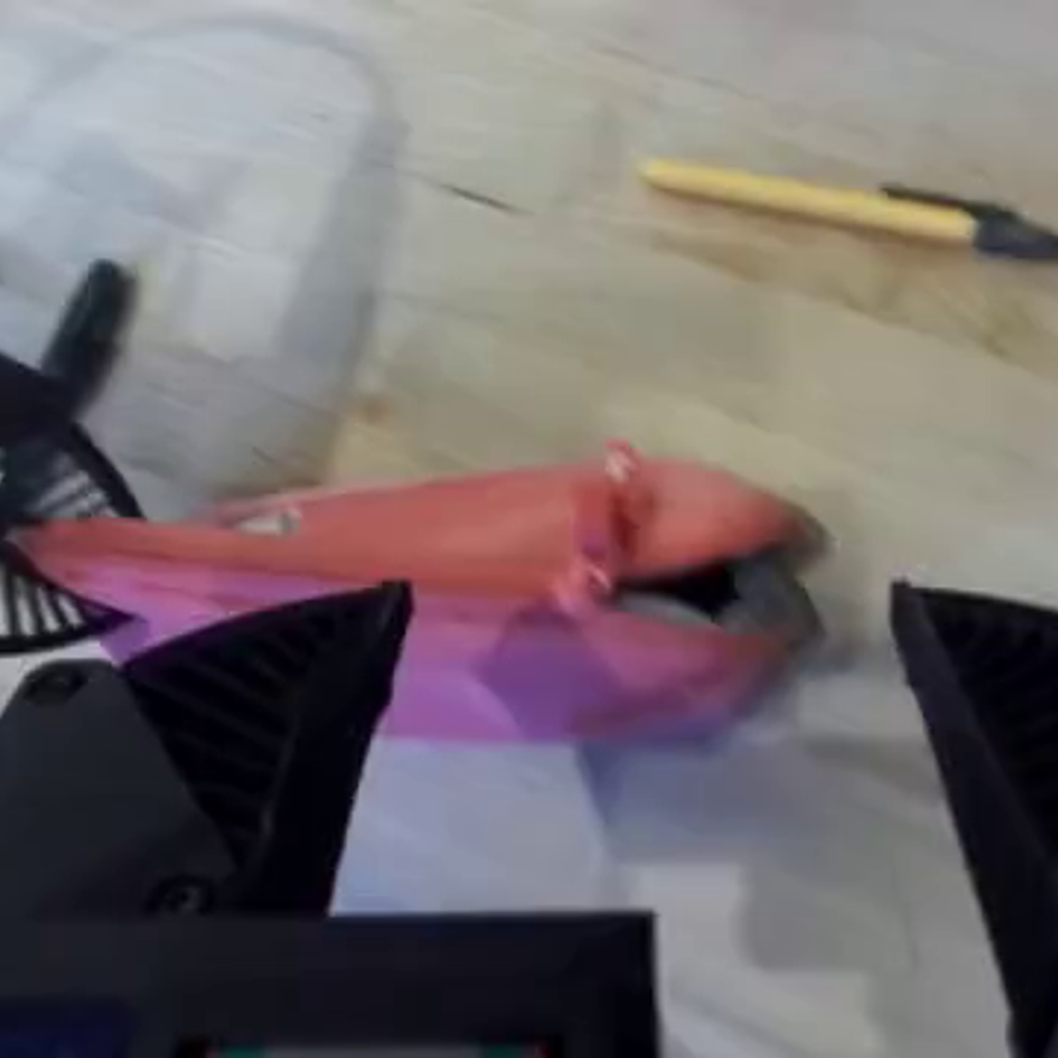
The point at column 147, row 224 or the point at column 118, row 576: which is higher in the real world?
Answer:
The point at column 118, row 576.
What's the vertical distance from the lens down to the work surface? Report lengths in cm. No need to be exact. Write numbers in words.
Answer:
Thirty-five centimetres.
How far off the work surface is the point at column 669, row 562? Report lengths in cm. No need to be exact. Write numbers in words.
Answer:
Eight centimetres.
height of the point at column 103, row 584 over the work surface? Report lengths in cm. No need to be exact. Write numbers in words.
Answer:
Nine centimetres.
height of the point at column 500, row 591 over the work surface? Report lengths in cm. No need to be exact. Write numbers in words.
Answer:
Eight centimetres.
